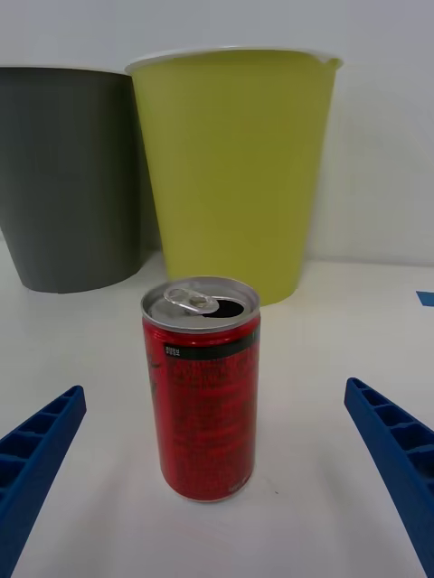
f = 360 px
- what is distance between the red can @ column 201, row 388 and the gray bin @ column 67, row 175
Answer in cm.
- 30.2 cm
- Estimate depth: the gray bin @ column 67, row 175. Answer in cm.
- 35.8 cm
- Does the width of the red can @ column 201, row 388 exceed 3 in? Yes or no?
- no
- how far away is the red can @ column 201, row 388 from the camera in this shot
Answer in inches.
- 5.6 in
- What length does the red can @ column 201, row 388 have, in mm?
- 110 mm
